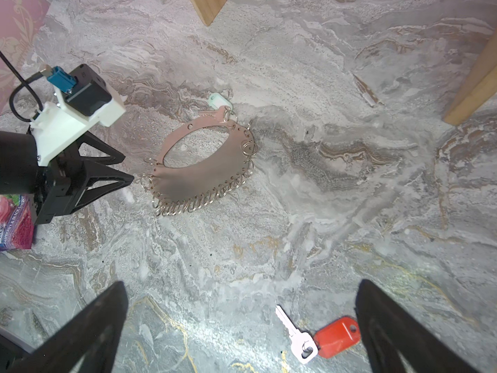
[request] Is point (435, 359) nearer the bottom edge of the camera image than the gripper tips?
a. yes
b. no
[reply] a
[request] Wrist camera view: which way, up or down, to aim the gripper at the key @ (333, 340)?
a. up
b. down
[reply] b
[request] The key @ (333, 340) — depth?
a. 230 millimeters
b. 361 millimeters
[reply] a
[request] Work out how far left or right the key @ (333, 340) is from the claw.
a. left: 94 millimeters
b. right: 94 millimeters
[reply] b
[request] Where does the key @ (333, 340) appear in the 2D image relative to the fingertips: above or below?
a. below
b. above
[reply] a
